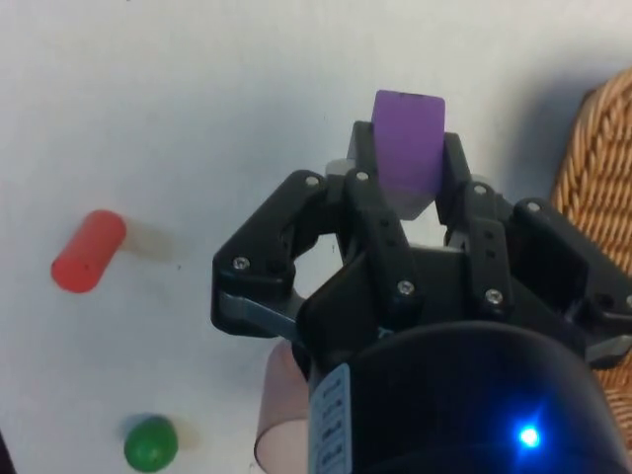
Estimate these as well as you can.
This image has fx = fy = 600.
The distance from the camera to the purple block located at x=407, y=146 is 0.217 meters.
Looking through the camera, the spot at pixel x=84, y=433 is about 0.536 meters away.
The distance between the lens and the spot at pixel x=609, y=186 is 0.388 meters.
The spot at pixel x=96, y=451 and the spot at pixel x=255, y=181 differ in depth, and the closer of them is the spot at pixel x=255, y=181.
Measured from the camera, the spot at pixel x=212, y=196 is 0.407 meters away.
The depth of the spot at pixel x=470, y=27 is 0.347 meters.
